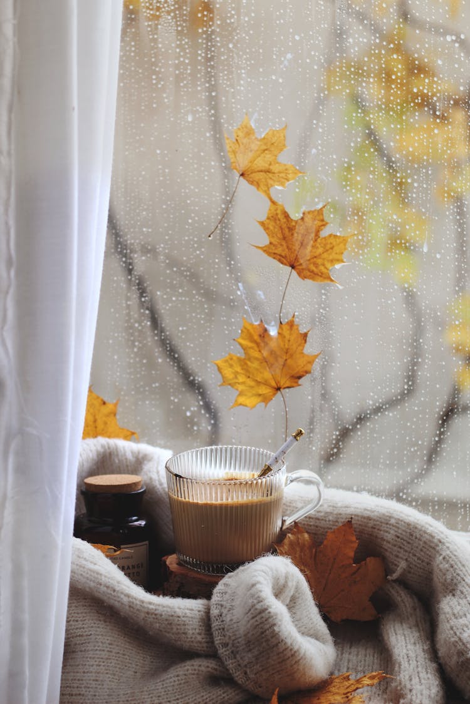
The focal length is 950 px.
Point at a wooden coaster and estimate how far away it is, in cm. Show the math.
Location: (186, 580)
Edge pixels: (162, 571), (212, 591)
Span in pixels = √((212 − 162)² + (591 − 571)²) = 54 px
Physical span ≈ 4.0 cm
Distance from the camera = focal length × physical span ÷ span in pixels = 950 × 4.0 ÷ 54 = 70.4 cm
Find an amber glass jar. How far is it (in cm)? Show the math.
Location: (118, 524)
Edge pixels: (98, 476), (146, 589)
Span in pixels = √((146 − 98)² + (589 − 476)²) = 123 px
Physical span ≈ 9.3 cm
Distance from the camera = focal length × physical span ÷ span in pixels = 950 × 9.3 ÷ 123 = 71.8 cm
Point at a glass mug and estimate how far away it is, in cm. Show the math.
Location: (228, 505)
Edge pixels: (173, 525), (314, 474)
Span in pixels = √((314 − 173)² + (525 − 474)²) = 150 px
Physical span ≈ 11.0 cm
Distance from the camera = focal length × physical span ÷ span in pixels = 950 × 11.0 ÷ 150 = 69.7 cm
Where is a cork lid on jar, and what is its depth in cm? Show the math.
Location: (113, 484)
Edge pixels: (84, 484), (141, 483)
Span in pixels = √((141 − 84)² + (484 − 483)²) = 57 px
Physical span ≈ 4.3 cm
Distance from the camera = focal length × physical span ÷ span in pixels = 950 × 4.3 ÷ 57 = 71.7 cm
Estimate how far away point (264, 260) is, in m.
0.85
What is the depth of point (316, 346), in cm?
85.4
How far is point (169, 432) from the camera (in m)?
0.89
